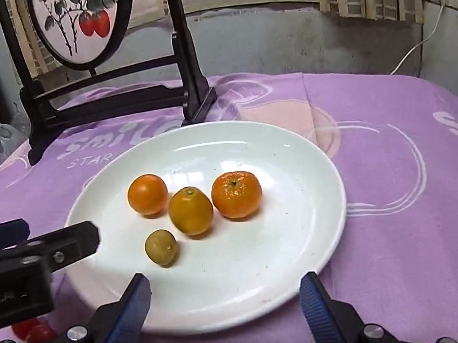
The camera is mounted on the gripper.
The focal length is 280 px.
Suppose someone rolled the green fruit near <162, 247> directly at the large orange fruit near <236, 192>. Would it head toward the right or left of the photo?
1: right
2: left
1
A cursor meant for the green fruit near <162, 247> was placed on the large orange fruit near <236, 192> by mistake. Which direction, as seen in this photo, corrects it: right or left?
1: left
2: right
1
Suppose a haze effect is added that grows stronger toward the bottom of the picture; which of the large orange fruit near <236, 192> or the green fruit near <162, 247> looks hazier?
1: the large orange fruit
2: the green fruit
2
